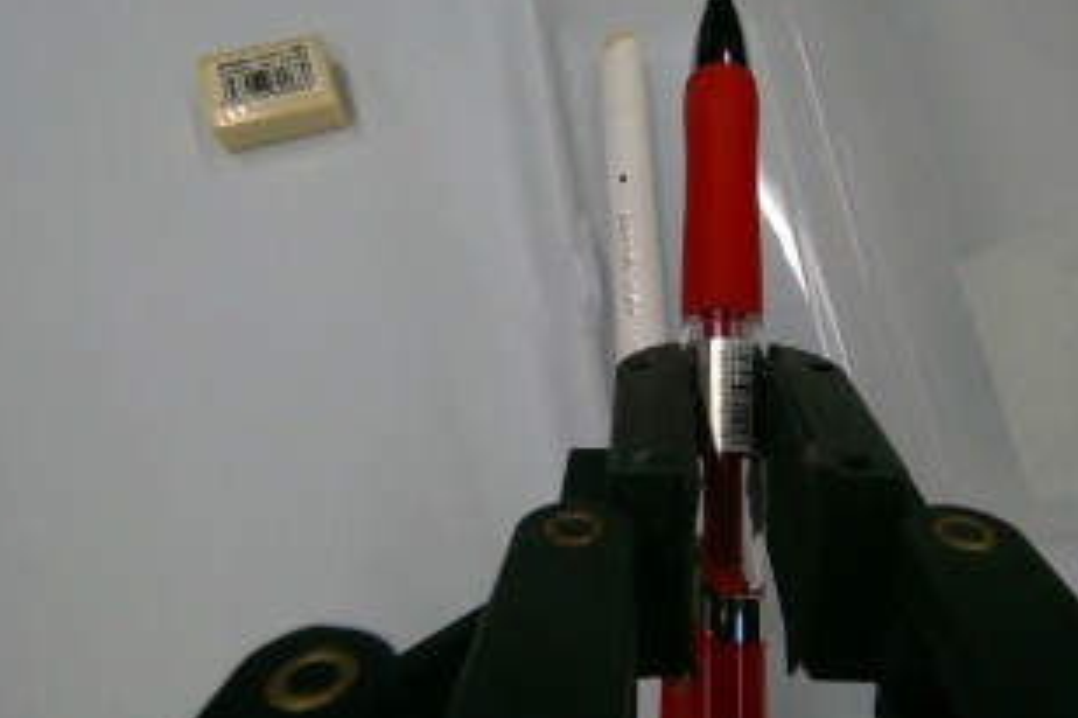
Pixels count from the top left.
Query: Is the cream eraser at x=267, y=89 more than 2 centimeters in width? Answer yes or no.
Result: yes
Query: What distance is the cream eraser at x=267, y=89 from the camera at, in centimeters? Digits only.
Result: 19.6
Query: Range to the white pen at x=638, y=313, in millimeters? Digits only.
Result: 194
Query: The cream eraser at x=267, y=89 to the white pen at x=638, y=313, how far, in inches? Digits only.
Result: 4.4
